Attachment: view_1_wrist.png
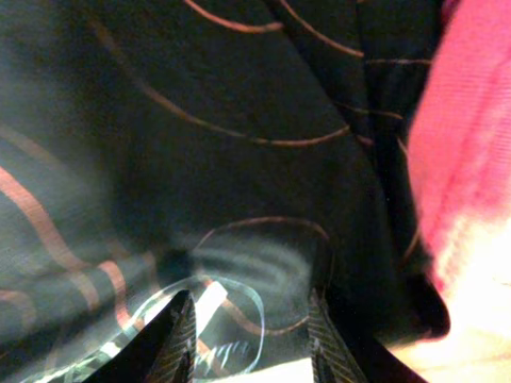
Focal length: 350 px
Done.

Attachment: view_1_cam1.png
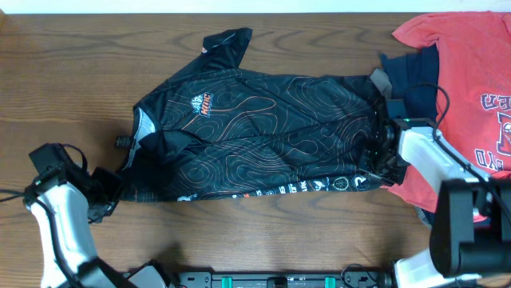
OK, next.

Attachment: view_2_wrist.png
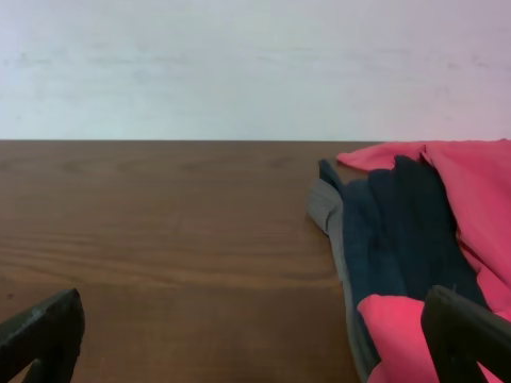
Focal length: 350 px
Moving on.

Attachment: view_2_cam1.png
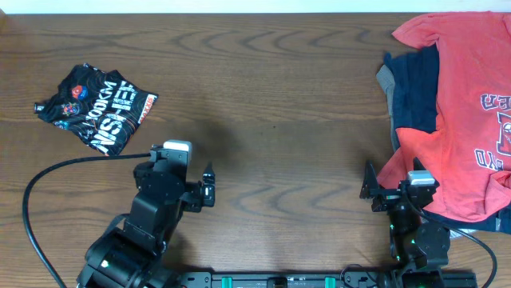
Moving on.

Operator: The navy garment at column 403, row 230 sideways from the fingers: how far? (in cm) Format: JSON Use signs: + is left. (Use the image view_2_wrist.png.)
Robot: {"left_cm": -15.7}
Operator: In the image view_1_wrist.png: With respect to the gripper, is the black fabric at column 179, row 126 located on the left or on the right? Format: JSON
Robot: {"value": "left"}
